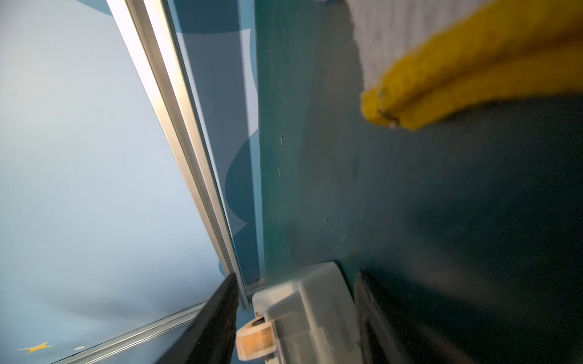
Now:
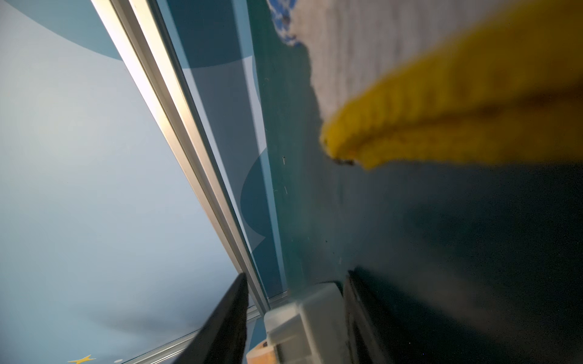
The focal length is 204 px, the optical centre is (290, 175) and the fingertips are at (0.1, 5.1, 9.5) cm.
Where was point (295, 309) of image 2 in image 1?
[292, 287]
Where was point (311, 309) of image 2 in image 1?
[310, 287]
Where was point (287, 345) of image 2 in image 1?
[285, 320]
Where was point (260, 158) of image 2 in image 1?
[250, 141]
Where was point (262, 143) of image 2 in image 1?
[253, 124]
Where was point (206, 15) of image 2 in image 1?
out of view
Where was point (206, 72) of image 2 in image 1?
[199, 41]
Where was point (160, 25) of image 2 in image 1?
out of view
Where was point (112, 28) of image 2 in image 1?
out of view
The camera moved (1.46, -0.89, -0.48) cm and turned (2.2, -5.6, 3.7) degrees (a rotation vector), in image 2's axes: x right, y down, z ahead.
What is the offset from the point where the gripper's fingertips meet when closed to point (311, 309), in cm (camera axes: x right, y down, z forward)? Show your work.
In image 1: (310, 287)
Lens distortion: small
Corrected for the turn = (310, 287) rotated by (-2.2, 5.6, -3.7) degrees = (339, 297)
Disparity in x = 339 - 311 = 28 px
Pixels from centre = 339 - 290 = 49 px
Depth = (focal length * move right - pixels from centre * move ahead) / disparity = (204 * 1.46 - 49 * (-0.48)) / 28 = (297.84 - (-23.52)) / 28 = 321.36 / 28 = 11.5 cm
Right of the camera ≈ 1.2 cm
Down from the camera ≈ 7.0 cm
From the fingertips = (right, down, depth) - fingertips = (1.2, 7.0, 11.5) - (0.1, 5.1, 9.5) = (1.1, 1.9, 2.0) cm
Would closing now pinch that exact spot? no
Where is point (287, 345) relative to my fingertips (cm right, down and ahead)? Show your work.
In image 1: (285, 320)
Lens distortion: small
Corrected for the turn = (285, 320) rotated by (-2.2, 5.6, -3.7) degrees = (315, 332)
Disparity in x = 315 - 287 = 28 px
Pixels from centre = 315 - 290 = 25 px
Depth = (focal length * move right - pixels from centre * move ahead) / disparity = (204 * 1.46 - 25 * (-0.48)) / 28 = (297.84 - (-12)) / 28 = 309.84 / 28 = 11.1 cm
Right of the camera ≈ -0.2 cm
Down from the camera ≈ 8.6 cm
From the fingertips = (right, down, depth) - fingertips = (-0.2, 8.6, 11.1) - (0.1, 5.1, 9.5) = (-0.3, 3.5, 1.6) cm
Would closing now pinch that exact spot? no
